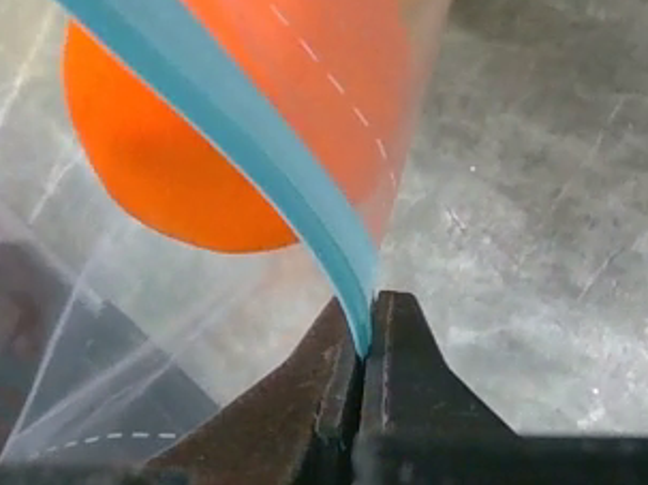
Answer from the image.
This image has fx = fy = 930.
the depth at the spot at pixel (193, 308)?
397 mm
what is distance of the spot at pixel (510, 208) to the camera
291 mm
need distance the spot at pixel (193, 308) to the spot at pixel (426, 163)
134 mm
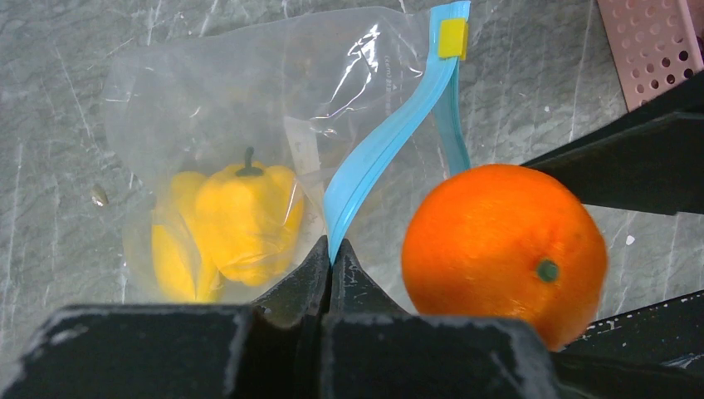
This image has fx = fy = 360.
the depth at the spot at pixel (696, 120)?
106 mm
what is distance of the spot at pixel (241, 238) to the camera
245 mm
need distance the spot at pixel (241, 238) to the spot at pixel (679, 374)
224 mm
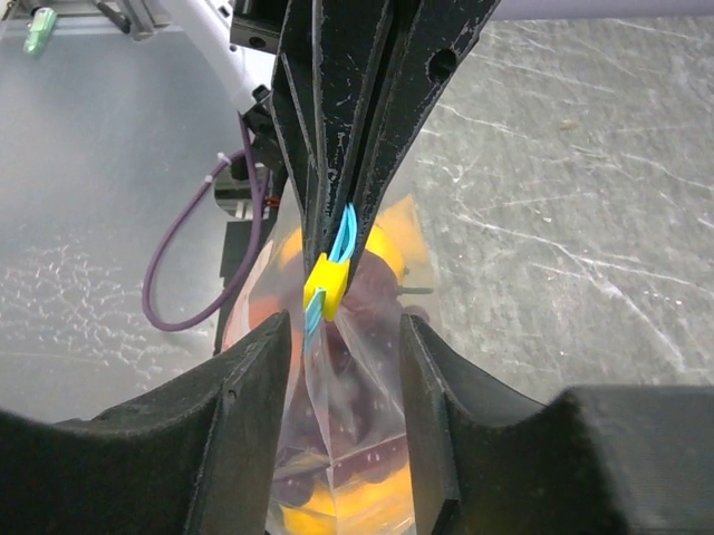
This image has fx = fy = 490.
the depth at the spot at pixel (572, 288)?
467 mm
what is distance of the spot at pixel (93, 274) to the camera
507 mm
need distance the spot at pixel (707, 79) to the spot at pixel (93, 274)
740 mm
